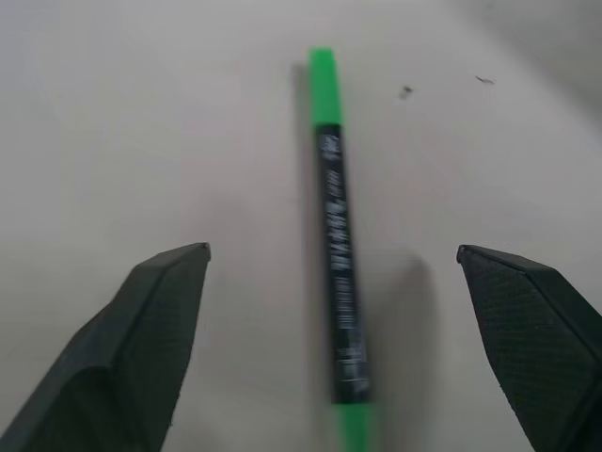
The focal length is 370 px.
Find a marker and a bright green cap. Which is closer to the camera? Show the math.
Marker: at (348, 346), depth ≈ 10.8 cm
Bright green cap: at (323, 66), depth ≈ 13.5 cm
Depths: 10.8 < 13.5
Answer: marker
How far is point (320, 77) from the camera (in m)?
0.133
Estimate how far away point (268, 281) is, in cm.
11.7
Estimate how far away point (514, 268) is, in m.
0.076
